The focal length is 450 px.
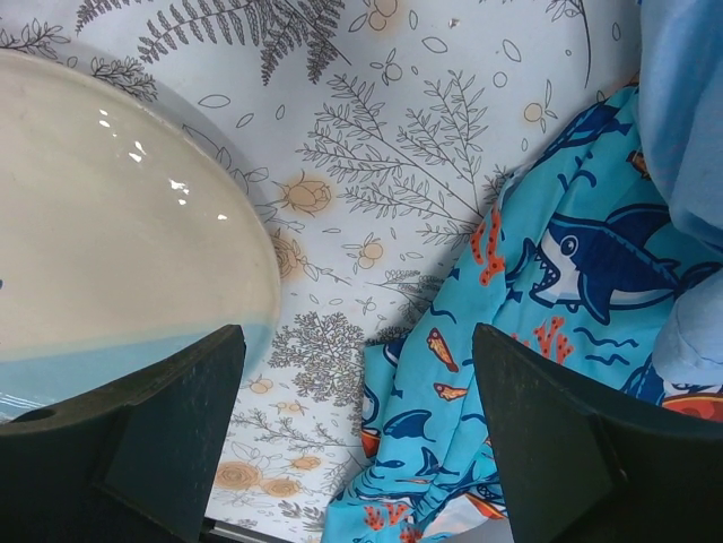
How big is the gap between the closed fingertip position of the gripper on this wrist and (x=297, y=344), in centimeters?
11.9

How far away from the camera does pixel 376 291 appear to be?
0.800ft

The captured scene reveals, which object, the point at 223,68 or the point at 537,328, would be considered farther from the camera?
the point at 537,328

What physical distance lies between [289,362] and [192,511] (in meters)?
0.165

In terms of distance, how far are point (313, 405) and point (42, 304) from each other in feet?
0.542

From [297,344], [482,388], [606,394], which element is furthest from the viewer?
[297,344]

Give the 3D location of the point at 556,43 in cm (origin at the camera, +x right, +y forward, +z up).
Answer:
(7.9, 17.8, 9.4)

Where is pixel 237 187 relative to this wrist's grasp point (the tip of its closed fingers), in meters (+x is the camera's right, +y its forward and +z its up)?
(-0.051, 0.039, 0.057)

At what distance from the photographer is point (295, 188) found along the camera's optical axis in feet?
0.667

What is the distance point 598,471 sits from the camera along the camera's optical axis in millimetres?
70

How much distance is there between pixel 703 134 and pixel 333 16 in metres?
0.132

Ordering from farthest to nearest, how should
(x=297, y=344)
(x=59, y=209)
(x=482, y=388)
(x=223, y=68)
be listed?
1. (x=297, y=344)
2. (x=59, y=209)
3. (x=223, y=68)
4. (x=482, y=388)

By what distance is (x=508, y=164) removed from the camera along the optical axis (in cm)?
20.7

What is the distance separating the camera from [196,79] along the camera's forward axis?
172mm

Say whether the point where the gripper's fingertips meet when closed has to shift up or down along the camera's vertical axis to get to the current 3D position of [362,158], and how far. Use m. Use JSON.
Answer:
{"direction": "up", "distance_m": 0.072}

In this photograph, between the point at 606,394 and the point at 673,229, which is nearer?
the point at 606,394

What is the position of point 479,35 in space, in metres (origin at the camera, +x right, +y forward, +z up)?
(0.046, 0.173, 0.095)

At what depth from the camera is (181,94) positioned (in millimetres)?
174

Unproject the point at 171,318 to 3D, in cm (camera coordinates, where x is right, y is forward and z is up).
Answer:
(-10.0, 23.1, -2.2)

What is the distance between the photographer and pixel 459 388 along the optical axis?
0.747ft

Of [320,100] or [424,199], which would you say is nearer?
[320,100]

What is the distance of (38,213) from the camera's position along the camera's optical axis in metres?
0.195

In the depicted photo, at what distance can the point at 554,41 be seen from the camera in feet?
0.581

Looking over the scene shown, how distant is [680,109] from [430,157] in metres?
0.093

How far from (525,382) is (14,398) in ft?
0.938

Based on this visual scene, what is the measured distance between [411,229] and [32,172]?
169 millimetres

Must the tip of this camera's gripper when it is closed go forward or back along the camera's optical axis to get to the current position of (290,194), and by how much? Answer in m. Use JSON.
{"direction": "forward", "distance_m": 0.056}
